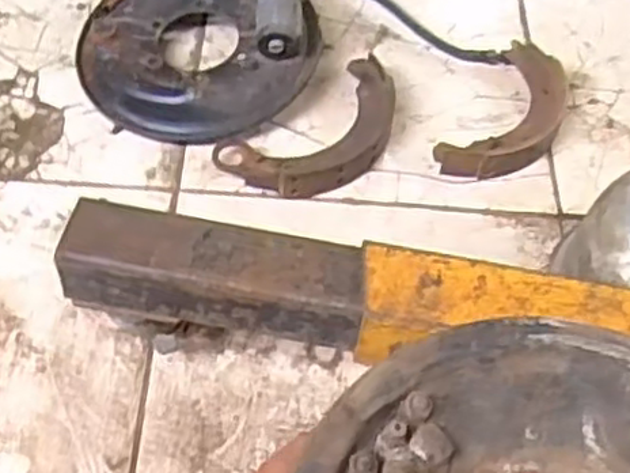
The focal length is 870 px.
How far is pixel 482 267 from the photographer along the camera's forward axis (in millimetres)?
661

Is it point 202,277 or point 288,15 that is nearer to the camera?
point 202,277

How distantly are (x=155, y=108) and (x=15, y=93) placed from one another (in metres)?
0.162

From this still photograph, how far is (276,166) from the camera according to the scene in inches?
34.38

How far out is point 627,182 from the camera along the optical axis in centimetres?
78.7

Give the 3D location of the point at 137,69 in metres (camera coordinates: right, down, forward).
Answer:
(-0.194, -0.182, 0.948)

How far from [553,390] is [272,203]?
0.491m

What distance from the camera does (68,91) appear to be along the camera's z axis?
953 mm

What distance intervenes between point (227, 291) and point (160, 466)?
183 mm

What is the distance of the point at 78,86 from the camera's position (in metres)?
0.956

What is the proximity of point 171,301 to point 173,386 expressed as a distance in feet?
0.433

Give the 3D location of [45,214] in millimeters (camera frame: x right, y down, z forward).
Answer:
(-269, -22, 866)

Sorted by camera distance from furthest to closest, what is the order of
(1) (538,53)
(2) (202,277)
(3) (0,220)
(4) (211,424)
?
(1) (538,53)
(3) (0,220)
(4) (211,424)
(2) (202,277)

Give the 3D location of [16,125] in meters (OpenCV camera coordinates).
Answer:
(-0.318, -0.118, 0.925)

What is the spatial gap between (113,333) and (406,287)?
0.970ft

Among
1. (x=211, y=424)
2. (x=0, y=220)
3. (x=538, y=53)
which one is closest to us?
(x=211, y=424)

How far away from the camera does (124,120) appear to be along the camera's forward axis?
92.7cm

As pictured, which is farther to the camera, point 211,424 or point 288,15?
point 288,15

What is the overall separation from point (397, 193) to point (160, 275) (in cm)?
34.1

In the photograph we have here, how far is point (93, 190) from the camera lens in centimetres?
89.0

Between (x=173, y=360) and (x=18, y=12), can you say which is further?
(x=18, y=12)

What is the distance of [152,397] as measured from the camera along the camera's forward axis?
756 mm

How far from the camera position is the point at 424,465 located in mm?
397
